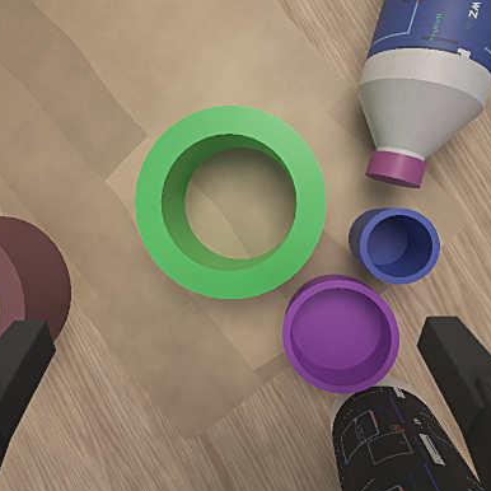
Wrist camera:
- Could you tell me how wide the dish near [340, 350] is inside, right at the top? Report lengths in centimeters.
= 6
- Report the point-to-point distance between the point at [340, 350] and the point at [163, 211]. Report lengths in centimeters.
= 14
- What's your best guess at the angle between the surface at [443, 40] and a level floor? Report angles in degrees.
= 6
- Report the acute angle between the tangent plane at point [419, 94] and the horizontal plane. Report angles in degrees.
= 36
